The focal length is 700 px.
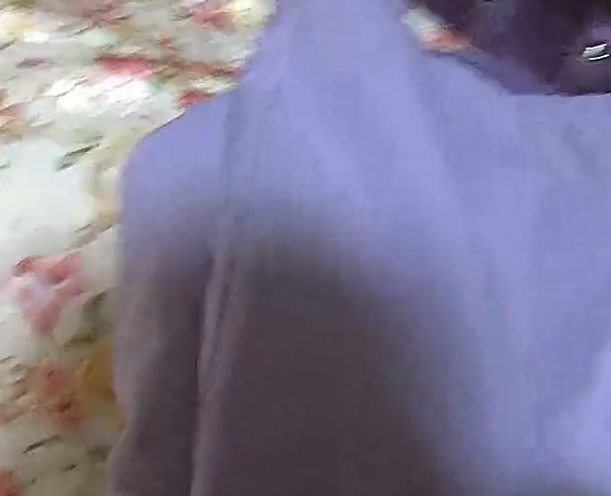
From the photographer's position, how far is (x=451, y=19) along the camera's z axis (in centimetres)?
59.0

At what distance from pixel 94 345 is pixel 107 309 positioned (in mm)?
12

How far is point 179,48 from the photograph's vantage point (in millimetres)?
338

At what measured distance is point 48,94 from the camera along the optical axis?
228 millimetres

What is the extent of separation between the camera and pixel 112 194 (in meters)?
0.206

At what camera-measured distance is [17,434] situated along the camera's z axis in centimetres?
15.2

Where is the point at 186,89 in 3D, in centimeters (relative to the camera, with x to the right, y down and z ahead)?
(-4.6, -6.1, 25.9)

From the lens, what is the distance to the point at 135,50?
0.887ft

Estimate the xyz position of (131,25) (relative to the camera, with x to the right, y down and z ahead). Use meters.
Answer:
(-0.089, -0.115, 0.336)

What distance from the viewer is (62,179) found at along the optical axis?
20.5 centimetres

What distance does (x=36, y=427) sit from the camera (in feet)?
0.506

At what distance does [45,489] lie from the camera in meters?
0.145

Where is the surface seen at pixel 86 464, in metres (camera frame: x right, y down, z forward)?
(-0.052, 0.049, 0.151)
